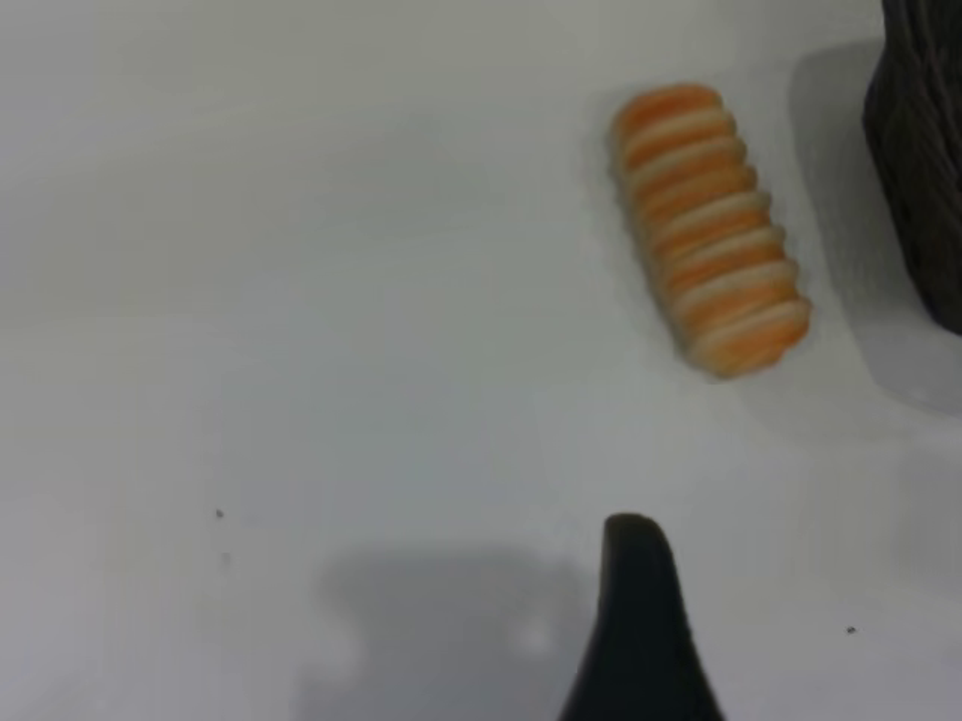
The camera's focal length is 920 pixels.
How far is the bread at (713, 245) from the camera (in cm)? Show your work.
Actual size ≈ 14.4 cm
Endpoints: (658, 91), (758, 368)
Size in pixels = sqrt((758 - 658)^2 + (368 - 91)^2) = 294 px
Distance = focal length * actual size / size in pixels = 920 * 14.4 / 294 = 45.1 cm
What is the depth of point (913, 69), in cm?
37.0
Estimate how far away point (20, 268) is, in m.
0.46
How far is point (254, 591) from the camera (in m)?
0.43
